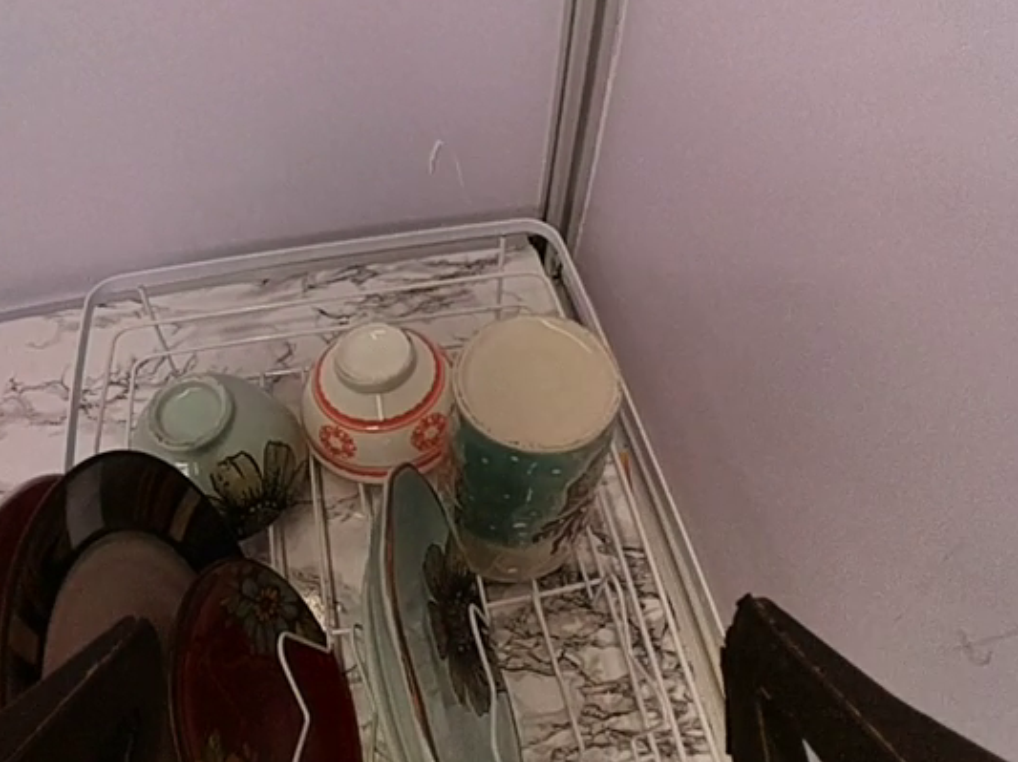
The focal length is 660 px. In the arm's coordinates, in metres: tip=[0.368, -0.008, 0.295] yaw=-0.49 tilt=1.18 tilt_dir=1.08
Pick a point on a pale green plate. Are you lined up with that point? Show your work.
Pale green plate: at (430, 627)
Where the gripper would land if lowered straight down: (434, 728)
Error right in the picture ≈ -0.001 m
Error up in the picture ≈ 0.036 m
Picture right, in the arm's axes = (cos(yaw), sin(yaw)) = (cos(-0.49), sin(-0.49)) = (0.882, -0.471)
Picture up, in the arm's axes = (-sin(yaw), cos(yaw)) = (0.471, 0.882)
Move = error right × picture right + error up × picture up = -0.001 × (0.882, -0.471) + 0.036 × (0.471, 0.882) = (0.016, 0.032) m
New position = tip + move = (0.368, -0.008) + (0.016, 0.032) = (0.384, 0.024) m
Length of the move = √(0.016² + 0.032²) = 0.036 m
Lined up (within 0.02 m)? 0.036 ≥ 0.02, so no
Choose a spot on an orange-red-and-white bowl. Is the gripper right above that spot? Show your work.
Orange-red-and-white bowl: at (379, 398)
Where the gripper would land if lowered straight down: (434, 728)
Error right in the picture ≈ -0.030 m
Error up in the picture ≈ 0.201 m
Picture right, in the arm's axes = (cos(yaw), sin(yaw)) = (cos(-0.49), sin(-0.49)) = (0.882, -0.471)
Picture up, in the arm's axes = (-sin(yaw), cos(yaw)) = (0.471, 0.882)
Move = error right × picture right + error up × picture up = -0.030 × (0.882, -0.471) + 0.201 × (0.471, 0.882) = (0.068, 0.191) m
New position = tip + move = (0.368, -0.008) + (0.068, 0.191) = (0.436, 0.183) m
Length of the move = √(0.068² + 0.191²) = 0.203 m
Lined up (within 0.02 m)? 0.203 ≥ 0.02, so no
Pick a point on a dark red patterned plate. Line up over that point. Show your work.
Dark red patterned plate: at (249, 684)
Where the gripper would land if lowered straight down: (434, 728)
Error right in the picture ≈ -0.079 m
Error up in the picture ≈ 0.026 m
Picture right, in the arm's axes = (cos(yaw), sin(yaw)) = (cos(-0.49), sin(-0.49)) = (0.882, -0.471)
Picture up, in the arm's axes = (-sin(yaw), cos(yaw)) = (0.471, 0.882)
Move = error right × picture right + error up × picture up = -0.079 × (0.882, -0.471) + 0.026 × (0.471, 0.882) = (-0.057, 0.060) m
New position = tip + move = (0.368, -0.008) + (-0.057, 0.060) = (0.311, 0.052) m
Length of the move = √((-0.057)² + 0.060²) = 0.083 m
Lined up to begin with (within 0.02 m)? 0.083 ≥ 0.02, so no
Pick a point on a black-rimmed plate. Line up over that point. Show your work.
Black-rimmed plate: at (86, 550)
Where the gripper would land if lowered straight down: (434, 728)
Error right in the picture ≈ -0.120 m
Error up in the picture ≈ 0.051 m
Picture right, in the arm's axes = (cos(yaw), sin(yaw)) = (cos(-0.49), sin(-0.49)) = (0.882, -0.471)
Picture up, in the arm's axes = (-sin(yaw), cos(yaw)) = (0.471, 0.882)
Move = error right × picture right + error up × picture up = -0.120 × (0.882, -0.471) + 0.051 × (0.471, 0.882) = (-0.082, 0.102) m
New position = tip + move = (0.368, -0.008) + (-0.082, 0.102) = (0.286, 0.094) m
Length of the move = √((-0.082)² + 0.102²) = 0.131 m
Lined up to begin with (within 0.02 m)? 0.131 ≥ 0.02, so no
